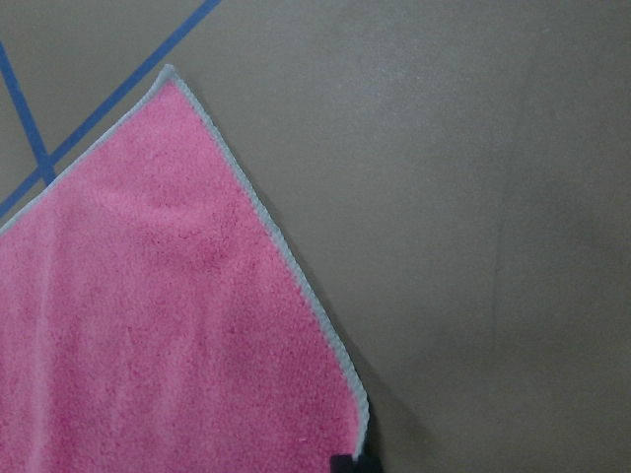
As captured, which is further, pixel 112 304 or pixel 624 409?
pixel 112 304

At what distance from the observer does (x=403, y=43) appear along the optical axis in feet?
0.700

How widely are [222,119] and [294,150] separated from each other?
51 millimetres

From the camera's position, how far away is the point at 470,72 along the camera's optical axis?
0.196 metres

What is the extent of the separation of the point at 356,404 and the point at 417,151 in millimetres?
107

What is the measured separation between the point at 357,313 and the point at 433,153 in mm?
75

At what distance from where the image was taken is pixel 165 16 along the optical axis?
0.290 meters

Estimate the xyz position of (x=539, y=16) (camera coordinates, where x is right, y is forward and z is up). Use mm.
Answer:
(94, 191, 92)

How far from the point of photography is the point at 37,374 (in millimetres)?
244

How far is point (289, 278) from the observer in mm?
200

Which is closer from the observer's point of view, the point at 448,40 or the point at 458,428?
the point at 458,428

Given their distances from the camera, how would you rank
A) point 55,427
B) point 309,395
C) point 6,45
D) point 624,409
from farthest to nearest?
point 6,45, point 55,427, point 309,395, point 624,409

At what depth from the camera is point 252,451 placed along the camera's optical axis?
18.4 centimetres

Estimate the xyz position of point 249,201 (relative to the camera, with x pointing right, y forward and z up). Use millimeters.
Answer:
(-32, 220, 16)

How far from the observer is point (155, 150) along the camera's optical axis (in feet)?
0.842

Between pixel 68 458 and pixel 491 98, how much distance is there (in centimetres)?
25.7

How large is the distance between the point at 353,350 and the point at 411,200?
0.217 feet

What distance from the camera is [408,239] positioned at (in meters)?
0.186

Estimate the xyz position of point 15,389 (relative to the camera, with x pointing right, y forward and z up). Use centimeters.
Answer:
(-16.5, 24.8, -8.5)

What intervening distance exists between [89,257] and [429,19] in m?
0.215

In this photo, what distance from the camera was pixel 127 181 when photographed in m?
0.258

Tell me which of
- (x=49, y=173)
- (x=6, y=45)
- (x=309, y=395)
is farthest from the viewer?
(x=6, y=45)

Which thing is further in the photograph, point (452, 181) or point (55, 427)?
point (55, 427)
